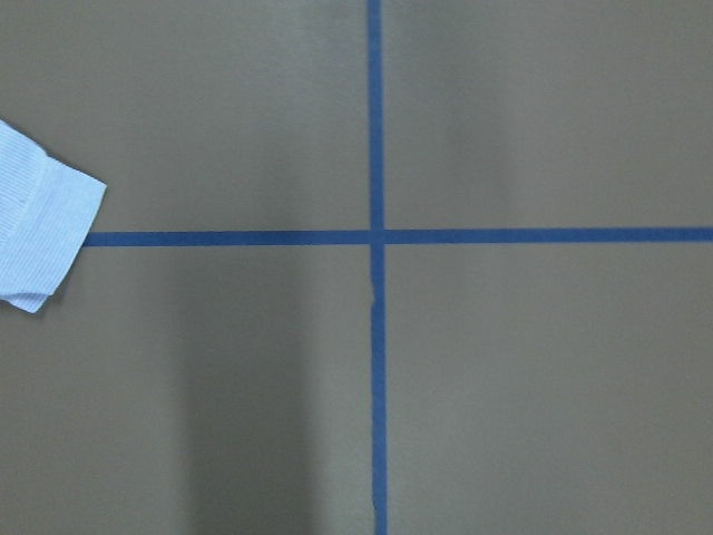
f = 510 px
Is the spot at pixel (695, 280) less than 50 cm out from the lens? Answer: Yes
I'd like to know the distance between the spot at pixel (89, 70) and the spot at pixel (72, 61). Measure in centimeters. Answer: Roughly 1.4 cm
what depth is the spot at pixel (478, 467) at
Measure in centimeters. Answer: Roughly 34.8 cm
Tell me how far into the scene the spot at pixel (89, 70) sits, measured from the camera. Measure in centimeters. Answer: Roughly 35.8 cm
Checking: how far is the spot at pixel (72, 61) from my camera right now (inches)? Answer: Roughly 14.1 in
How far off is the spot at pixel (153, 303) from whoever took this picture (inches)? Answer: Roughly 14.0 in
